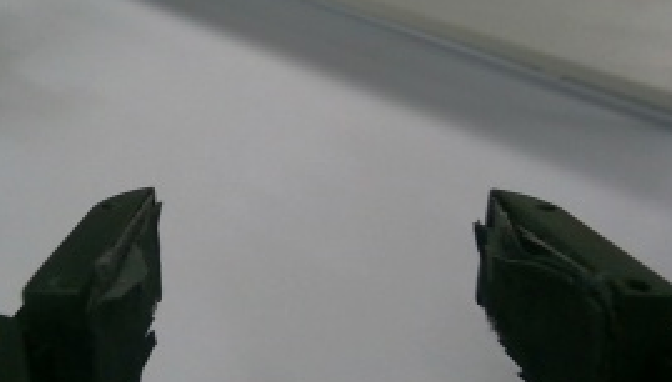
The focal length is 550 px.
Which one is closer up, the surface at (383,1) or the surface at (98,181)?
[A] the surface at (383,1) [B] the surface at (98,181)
[B]
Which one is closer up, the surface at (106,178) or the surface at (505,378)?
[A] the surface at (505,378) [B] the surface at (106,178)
[A]
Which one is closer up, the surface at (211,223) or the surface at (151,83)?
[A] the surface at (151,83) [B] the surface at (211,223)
[B]
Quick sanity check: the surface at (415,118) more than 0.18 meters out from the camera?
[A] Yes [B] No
[A]
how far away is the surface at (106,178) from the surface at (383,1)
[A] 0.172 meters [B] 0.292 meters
[A]
